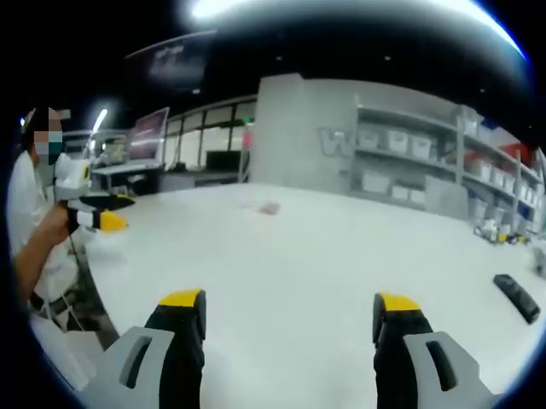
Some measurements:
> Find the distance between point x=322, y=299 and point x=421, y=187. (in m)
My estimate is 2.55 metres.
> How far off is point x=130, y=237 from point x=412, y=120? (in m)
They're about 2.66 metres apart.
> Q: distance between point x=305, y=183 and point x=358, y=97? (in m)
Close to 1.66 metres.
